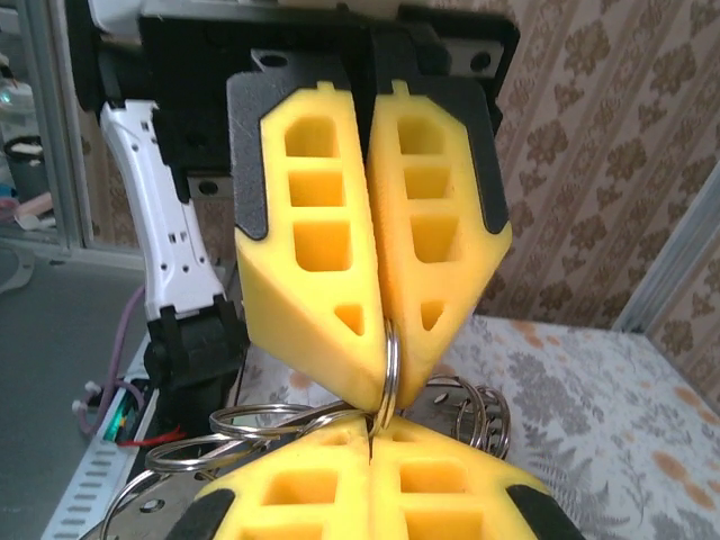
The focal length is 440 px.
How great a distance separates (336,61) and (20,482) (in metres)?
0.478

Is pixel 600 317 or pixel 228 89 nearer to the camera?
pixel 228 89

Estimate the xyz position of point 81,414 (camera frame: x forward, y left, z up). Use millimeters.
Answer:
(440, 286, -147)

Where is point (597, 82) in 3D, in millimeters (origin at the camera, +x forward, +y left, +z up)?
(634, -342, 273)

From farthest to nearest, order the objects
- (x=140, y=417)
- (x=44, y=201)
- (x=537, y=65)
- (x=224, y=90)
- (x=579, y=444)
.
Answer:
1. (x=44, y=201)
2. (x=537, y=65)
3. (x=579, y=444)
4. (x=140, y=417)
5. (x=224, y=90)

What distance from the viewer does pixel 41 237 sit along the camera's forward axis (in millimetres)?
684

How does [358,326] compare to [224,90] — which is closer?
[358,326]

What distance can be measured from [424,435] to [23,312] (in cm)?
64.9

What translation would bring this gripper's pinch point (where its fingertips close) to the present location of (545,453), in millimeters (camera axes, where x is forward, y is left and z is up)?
(438, -221, -189)

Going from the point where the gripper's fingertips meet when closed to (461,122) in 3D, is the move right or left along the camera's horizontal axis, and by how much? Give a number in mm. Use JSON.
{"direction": "right", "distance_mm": 20}

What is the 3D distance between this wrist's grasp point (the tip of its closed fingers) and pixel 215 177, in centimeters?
9.0

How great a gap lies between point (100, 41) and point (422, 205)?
40.1 cm

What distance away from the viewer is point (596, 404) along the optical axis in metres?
0.626

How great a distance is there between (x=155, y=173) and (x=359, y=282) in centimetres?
37.7

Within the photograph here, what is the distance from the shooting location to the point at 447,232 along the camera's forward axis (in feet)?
0.293

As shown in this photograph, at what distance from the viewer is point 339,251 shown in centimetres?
8.7

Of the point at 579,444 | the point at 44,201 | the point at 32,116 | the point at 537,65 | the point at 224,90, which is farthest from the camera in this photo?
the point at 32,116

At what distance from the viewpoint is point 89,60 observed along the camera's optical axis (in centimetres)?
36.6

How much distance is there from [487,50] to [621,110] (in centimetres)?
66.8

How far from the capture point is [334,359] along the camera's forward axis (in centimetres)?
7.9

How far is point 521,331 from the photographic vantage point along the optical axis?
0.742m

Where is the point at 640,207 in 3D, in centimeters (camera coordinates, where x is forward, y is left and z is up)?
(75.1, -47.9, 10.7)

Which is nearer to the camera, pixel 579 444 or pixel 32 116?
pixel 579 444

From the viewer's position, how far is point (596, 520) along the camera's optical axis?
469mm

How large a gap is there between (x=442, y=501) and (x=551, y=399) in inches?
24.78

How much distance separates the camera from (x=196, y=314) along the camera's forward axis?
0.398 meters

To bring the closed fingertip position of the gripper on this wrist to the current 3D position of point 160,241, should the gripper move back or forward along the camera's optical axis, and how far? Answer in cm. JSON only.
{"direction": "forward", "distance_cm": 29.7}
